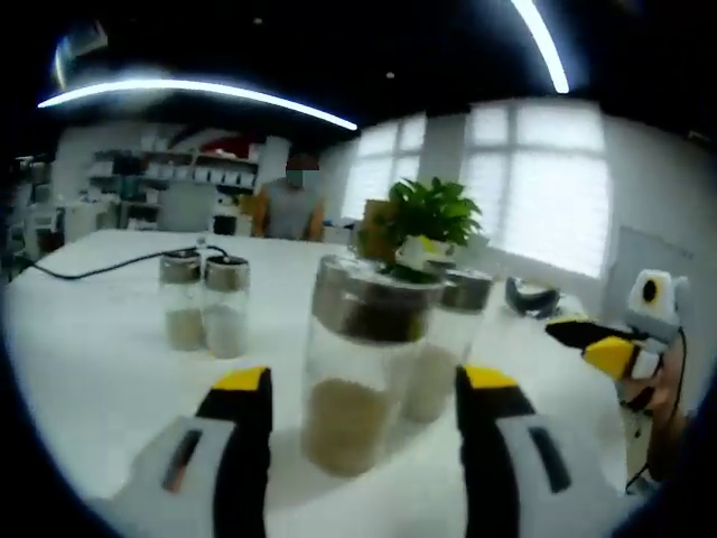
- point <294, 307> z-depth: 0.34 m
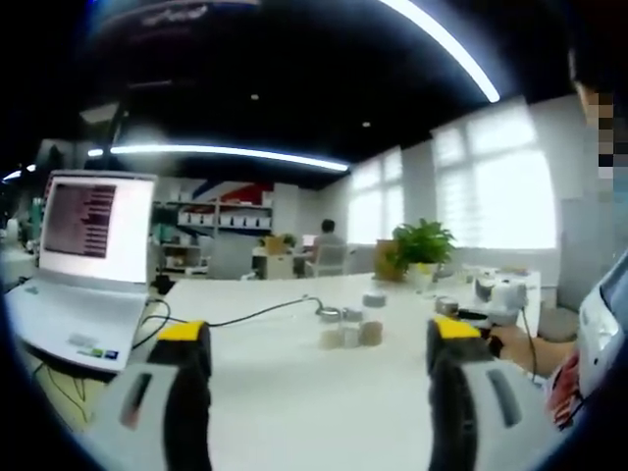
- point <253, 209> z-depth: 5.12 m
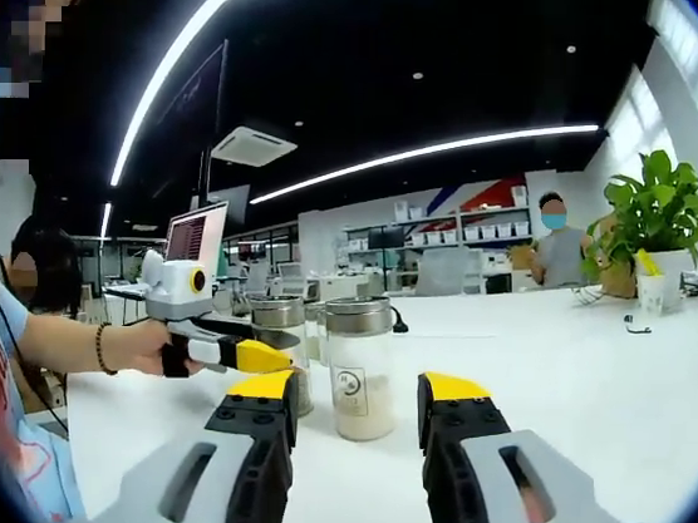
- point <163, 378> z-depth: 0.29 m
